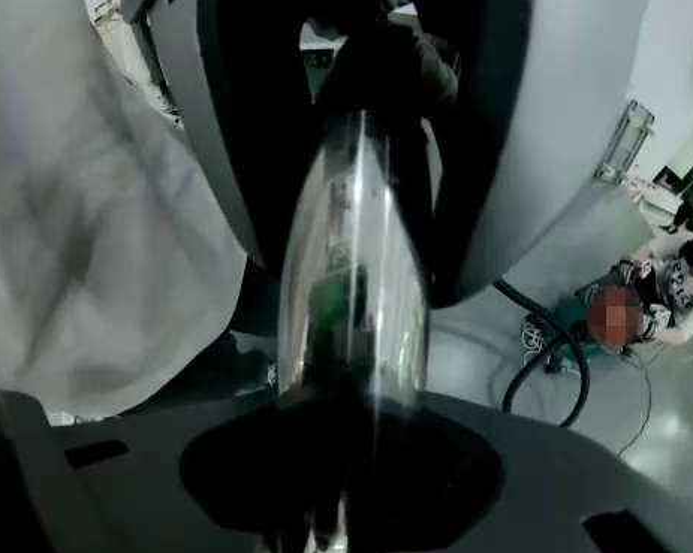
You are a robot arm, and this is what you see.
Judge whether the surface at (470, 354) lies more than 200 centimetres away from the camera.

No

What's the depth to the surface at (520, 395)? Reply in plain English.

The camera is separated from the surface at (520, 395) by 84.5 centimetres.

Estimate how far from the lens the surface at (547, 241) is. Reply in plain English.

The surface at (547, 241) lies at roughly 129.4 centimetres from the camera.

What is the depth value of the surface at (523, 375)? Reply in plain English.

The distance between the lens and the surface at (523, 375) is 83.1 centimetres.

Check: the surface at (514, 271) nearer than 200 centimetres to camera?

Yes

